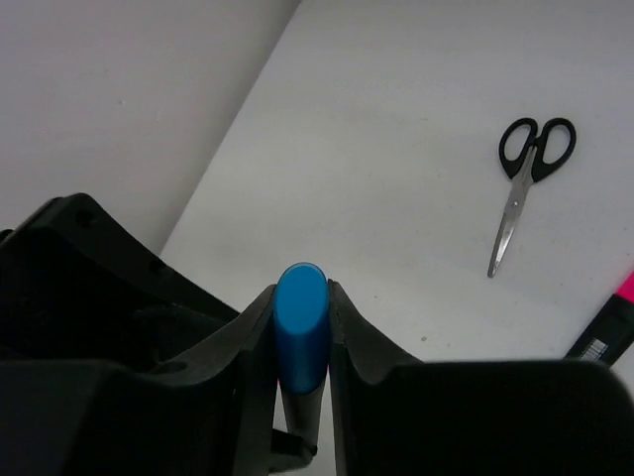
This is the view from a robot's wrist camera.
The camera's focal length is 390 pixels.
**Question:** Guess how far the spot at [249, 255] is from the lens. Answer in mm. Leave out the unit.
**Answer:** 573

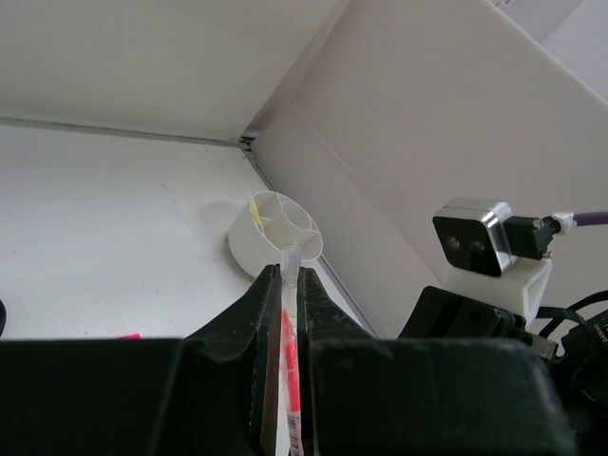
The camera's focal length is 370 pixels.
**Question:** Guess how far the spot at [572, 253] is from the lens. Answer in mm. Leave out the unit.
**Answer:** 610

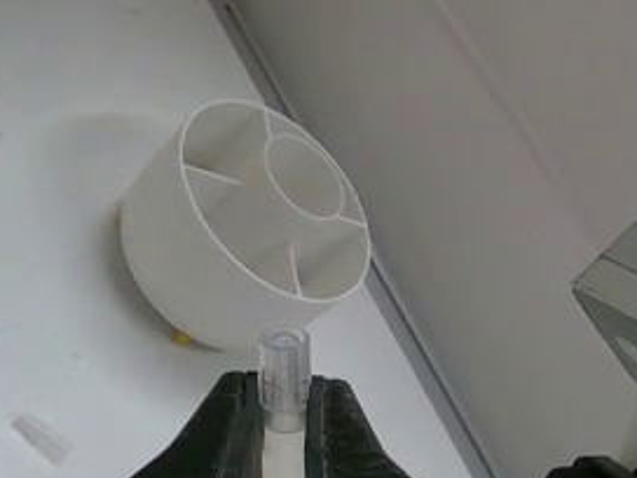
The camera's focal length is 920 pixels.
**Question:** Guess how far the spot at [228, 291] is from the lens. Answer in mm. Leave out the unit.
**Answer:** 535

